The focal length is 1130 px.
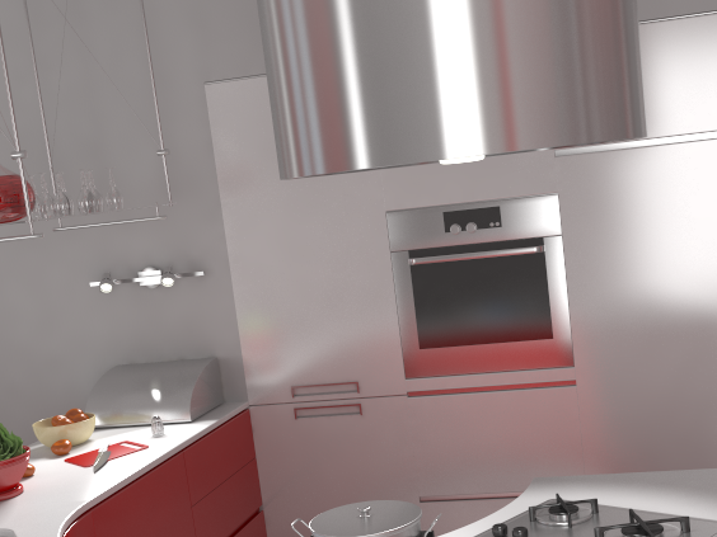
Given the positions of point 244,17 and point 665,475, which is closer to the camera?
point 665,475

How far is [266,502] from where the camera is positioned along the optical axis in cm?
417

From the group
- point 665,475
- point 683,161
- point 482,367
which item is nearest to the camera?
point 665,475

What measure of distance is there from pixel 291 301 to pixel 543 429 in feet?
3.29

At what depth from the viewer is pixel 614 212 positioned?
374cm

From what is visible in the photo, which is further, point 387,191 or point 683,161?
point 387,191

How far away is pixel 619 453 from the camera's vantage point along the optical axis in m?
3.81

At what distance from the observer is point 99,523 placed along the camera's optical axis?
3.03m

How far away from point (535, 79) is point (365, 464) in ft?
8.46

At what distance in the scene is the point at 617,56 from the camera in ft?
5.83

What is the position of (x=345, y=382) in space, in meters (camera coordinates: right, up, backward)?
(-0.05, -0.41, -4.04)

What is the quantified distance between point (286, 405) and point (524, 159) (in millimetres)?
1234

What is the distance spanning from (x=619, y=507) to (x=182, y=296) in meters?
2.21

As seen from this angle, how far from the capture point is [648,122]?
12.1 feet

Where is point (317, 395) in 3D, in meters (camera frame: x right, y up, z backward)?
(-0.15, -0.46, -4.07)

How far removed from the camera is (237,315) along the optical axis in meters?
4.12

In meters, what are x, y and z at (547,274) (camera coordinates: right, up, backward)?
(0.64, -0.02, -3.82)

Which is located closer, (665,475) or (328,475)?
(665,475)

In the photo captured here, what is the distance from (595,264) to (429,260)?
565mm

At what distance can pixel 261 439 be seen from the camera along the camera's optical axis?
4148 millimetres

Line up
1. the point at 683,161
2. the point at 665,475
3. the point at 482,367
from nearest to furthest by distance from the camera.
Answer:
the point at 665,475, the point at 683,161, the point at 482,367

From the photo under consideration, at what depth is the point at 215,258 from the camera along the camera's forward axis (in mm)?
4116

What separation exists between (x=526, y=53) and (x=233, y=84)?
8.09ft
